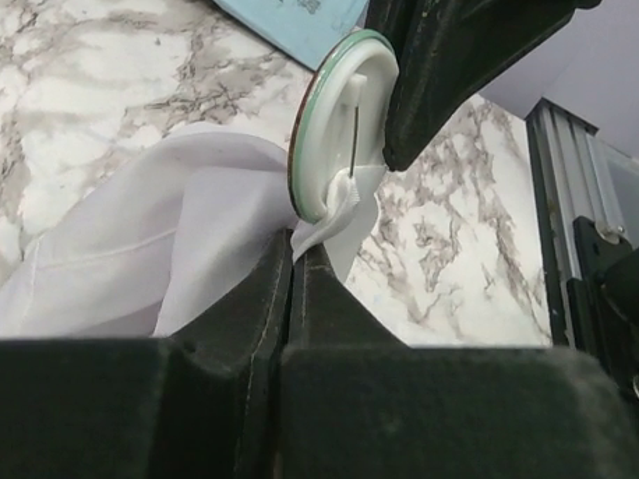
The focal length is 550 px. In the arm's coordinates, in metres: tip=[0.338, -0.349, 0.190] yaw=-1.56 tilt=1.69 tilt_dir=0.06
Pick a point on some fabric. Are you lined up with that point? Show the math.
Fabric: at (208, 232)
Going straight down, the gripper lands at: (164, 460)
Offset right in the picture ≈ -0.023 m (measured parallel to the ground, though from here the point appears right of the landing spot)
Offset up in the picture ≈ 0.006 m
Picture right, in the arm's axes = (cos(yaw), sin(yaw)) = (cos(-1.56), sin(-1.56)) = (0.011, -1.000)
Picture up, in the arm's axes = (-sin(yaw), cos(yaw)) = (1.000, 0.011)
Move = offset right × picture right + offset up × picture up = -0.023 × (0.011, -1.000) + 0.006 × (1.000, 0.011) = (0.006, 0.023) m
Goal = tip + move = (0.338, -0.349) + (0.006, 0.023) = (0.344, -0.326) m
Length of the move = √(0.006² + 0.023²) = 0.024 m
Lined up (within 0.02 m)? 0.024 ≥ 0.02, so no
